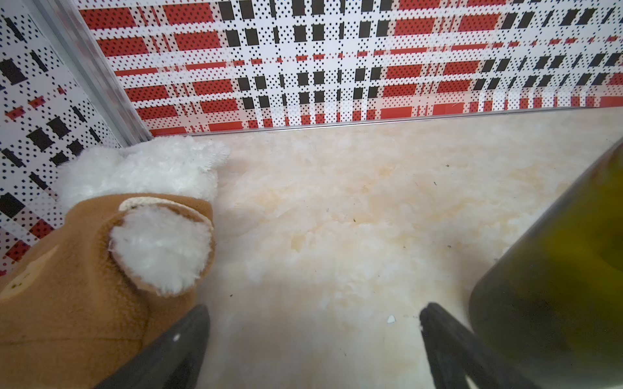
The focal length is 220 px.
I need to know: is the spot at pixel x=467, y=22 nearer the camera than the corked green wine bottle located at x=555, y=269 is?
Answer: No.
